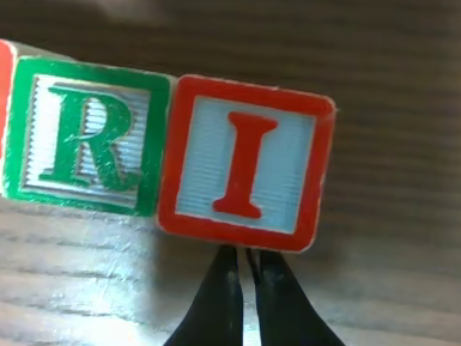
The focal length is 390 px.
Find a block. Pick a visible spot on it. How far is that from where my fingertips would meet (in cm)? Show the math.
Where the fingertips would meet: at (238, 276), depth ≈ 9.5 cm
Block: at (249, 131), depth ≈ 7.2 cm
Forward = object depth - fingertip depth = 7.2 - 9.5 = -2.3 cm
Right of the fingertips ≈ 0.2 cm
Down from the fingertips ≈ -3.5 cm
Straight-line distance = √(forward² + right² + down²) = √((-2.3)² + 0.2² + (-3.5)²) = 4.2 cm
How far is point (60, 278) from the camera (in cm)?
10.6
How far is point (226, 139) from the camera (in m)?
0.072
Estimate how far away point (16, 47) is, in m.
0.074
